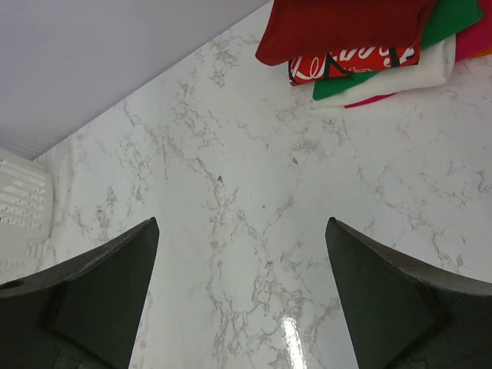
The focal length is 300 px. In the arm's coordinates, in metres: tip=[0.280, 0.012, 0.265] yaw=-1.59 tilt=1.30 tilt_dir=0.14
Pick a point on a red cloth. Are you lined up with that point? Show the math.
Red cloth: pixel (304, 27)
Going straight down, the gripper lands at: (347, 273)
Error right in the picture ≈ 0.009 m (measured in the arm's xy plane; from this camera angle, the point appears left of the landing spot)
Error up in the picture ≈ 0.285 m
Picture right, in the arm's axes = (cos(yaw), sin(yaw)) = (cos(-1.59), sin(-1.59)) = (-0.019, -1.000)
Picture up, in the arm's axes = (-sin(yaw), cos(yaw)) = (1.000, -0.019)
Move = error right × picture right + error up × picture up = 0.009 × (-0.019, -1.000) + 0.285 × (1.000, -0.019) = (0.285, -0.014) m
New position = tip + move = (0.280, 0.012) + (0.285, -0.014) = (0.565, -0.002) m
Distance to move = √(0.285² + (-0.014)²) = 0.285 m
Lined up (within 0.02 m)? 0.285 ≥ 0.02, so no
